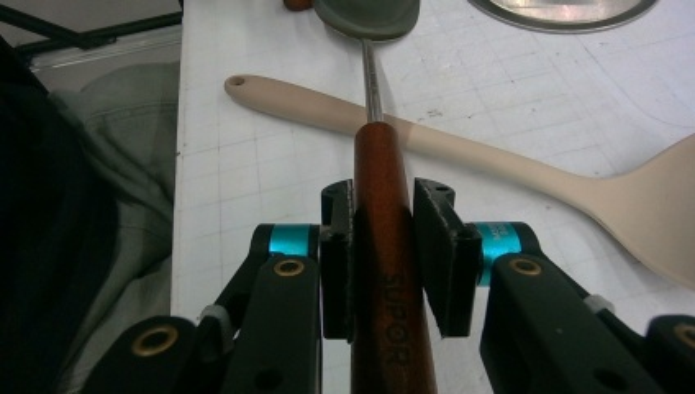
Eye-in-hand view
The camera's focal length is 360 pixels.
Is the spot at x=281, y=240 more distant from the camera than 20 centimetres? No
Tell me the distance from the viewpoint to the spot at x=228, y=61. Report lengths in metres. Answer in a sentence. Along the camera's viewing axis, the spot at x=228, y=61 is 0.262 metres out.
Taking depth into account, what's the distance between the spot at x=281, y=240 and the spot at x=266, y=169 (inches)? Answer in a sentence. Between the spot at x=281, y=240 and the spot at x=266, y=169, the distance is 5.4 inches.
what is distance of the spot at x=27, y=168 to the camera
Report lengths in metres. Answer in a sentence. From the lens, the spot at x=27, y=168 is about 0.263 metres away.
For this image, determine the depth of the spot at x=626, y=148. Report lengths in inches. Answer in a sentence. In this image, the depth of the spot at x=626, y=148 is roughly 7.6 inches.
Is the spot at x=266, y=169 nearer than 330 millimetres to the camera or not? Yes
